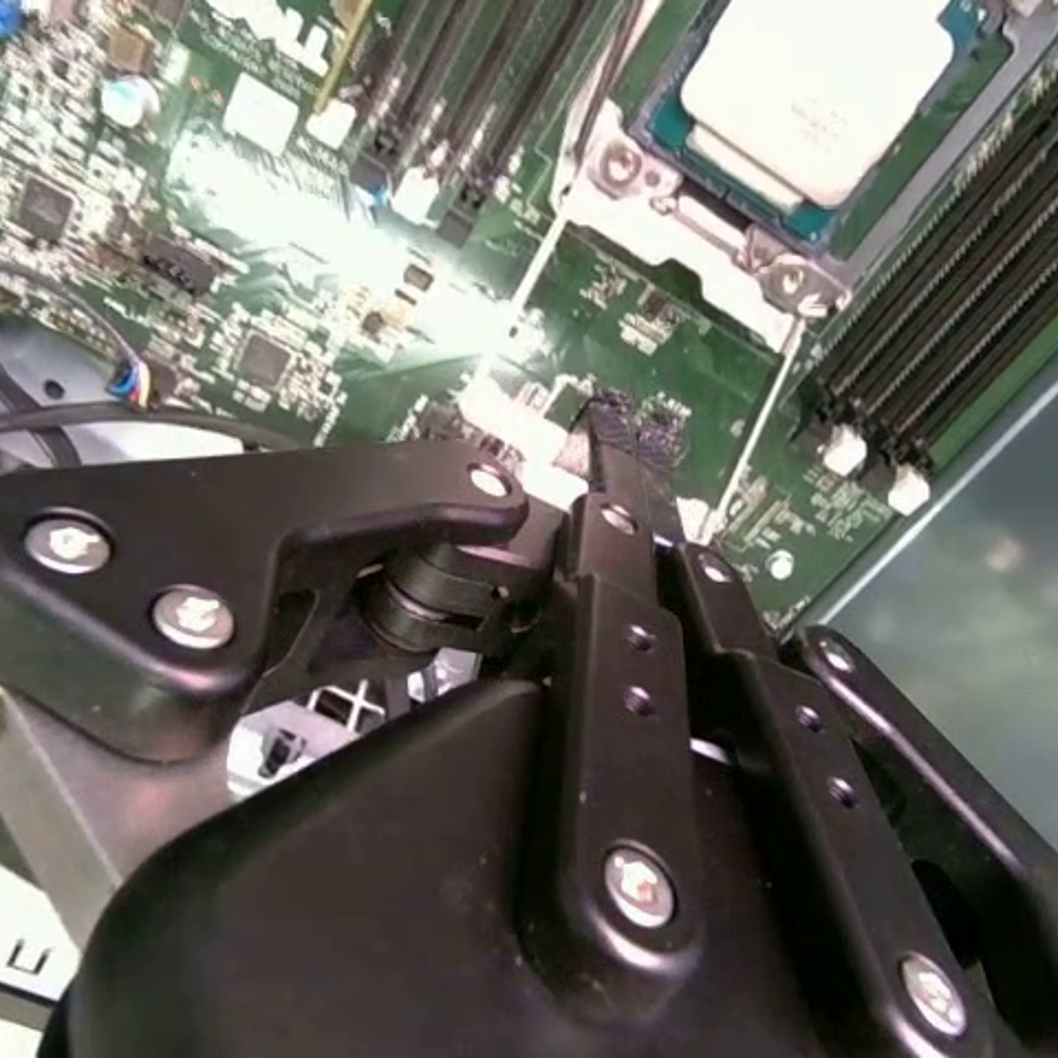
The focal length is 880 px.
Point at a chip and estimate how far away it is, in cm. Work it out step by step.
Location: (47, 208)
Endpoints: (33, 236), (54, 185)
Size in pixels = √((54 - 33)² + (236 - 185)²) = 55 px
Actual size ≈ 1.3 cm
Depth = focal length × actual size / size in pixels = 880 × 1.3 / 55 = 20.8 cm
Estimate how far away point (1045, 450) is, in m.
0.202
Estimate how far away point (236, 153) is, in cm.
19.3
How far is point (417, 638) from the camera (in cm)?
11.0
